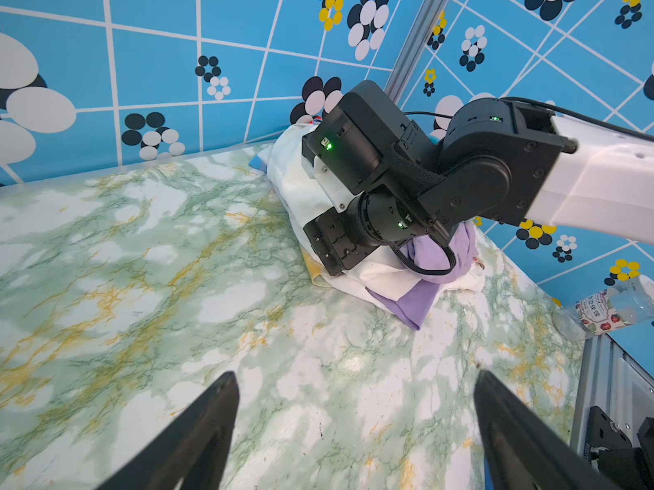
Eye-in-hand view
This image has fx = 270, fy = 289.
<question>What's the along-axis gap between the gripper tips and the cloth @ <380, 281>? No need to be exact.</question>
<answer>Something like 27 centimeters.</answer>
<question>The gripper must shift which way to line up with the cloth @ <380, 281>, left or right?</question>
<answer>My answer: right.</answer>
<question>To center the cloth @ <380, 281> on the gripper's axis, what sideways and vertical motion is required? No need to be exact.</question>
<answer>You'd move 4 centimeters to the right and 16 centimeters down.</answer>
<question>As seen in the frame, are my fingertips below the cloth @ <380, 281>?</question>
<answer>Yes.</answer>
